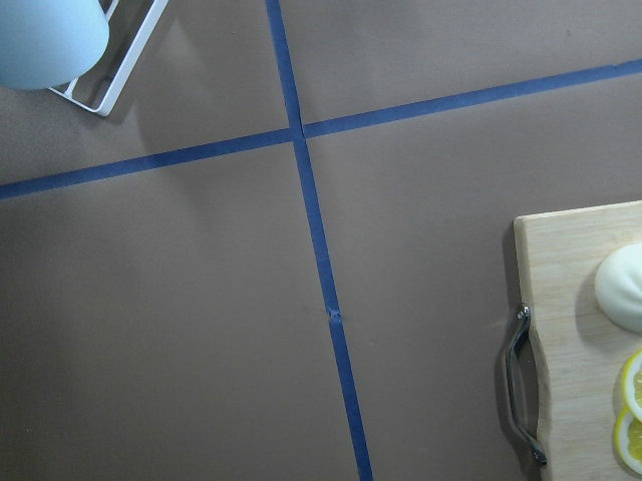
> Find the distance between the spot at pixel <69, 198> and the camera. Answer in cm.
roughly 33.0 centimeters
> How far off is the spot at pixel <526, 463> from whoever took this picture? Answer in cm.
roughly 33.6 centimeters
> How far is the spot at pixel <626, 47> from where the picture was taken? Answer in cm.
roughly 32.8 centimeters
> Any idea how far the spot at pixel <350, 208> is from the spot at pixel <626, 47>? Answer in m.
roughly 0.226 meters
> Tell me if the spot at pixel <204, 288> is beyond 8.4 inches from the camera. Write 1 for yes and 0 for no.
1
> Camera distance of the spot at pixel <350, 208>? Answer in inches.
roughly 13.0 inches
